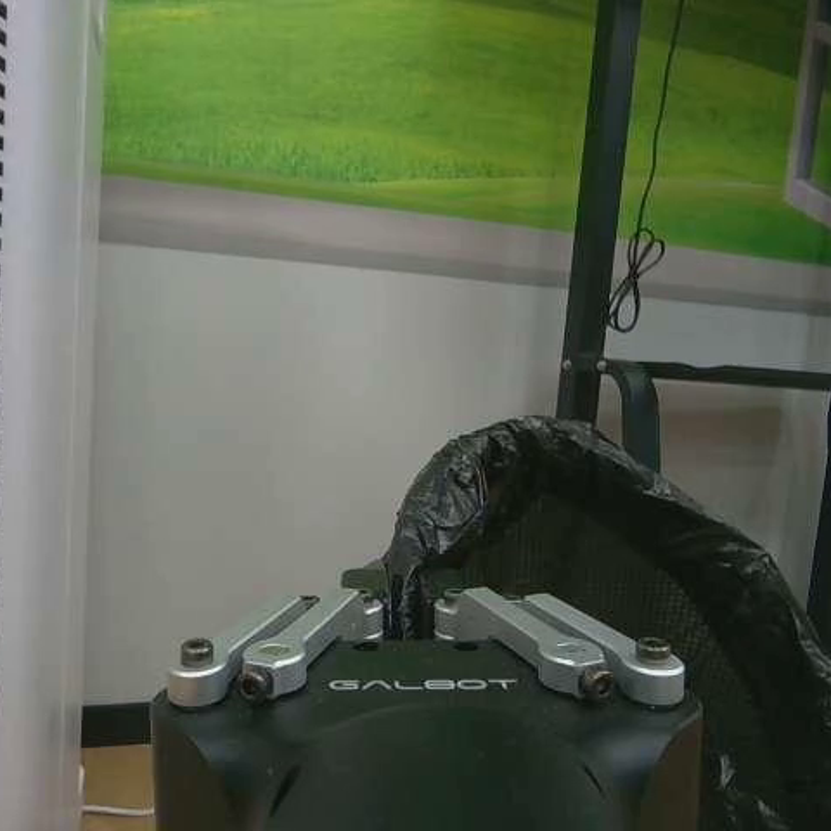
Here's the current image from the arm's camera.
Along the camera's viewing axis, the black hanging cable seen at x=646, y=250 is 95 cm out.
